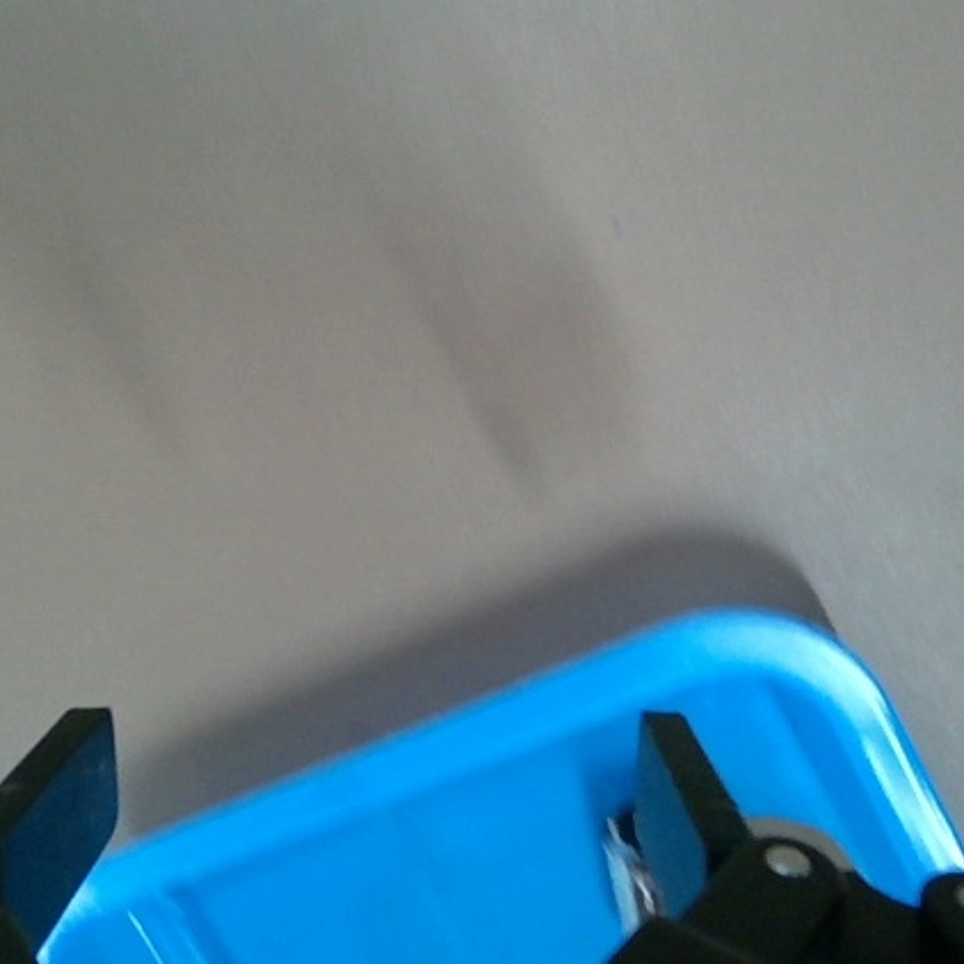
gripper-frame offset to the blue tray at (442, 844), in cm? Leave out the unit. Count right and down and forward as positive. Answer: 1.3, 7.0, 9.0
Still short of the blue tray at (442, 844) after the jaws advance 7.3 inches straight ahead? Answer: no
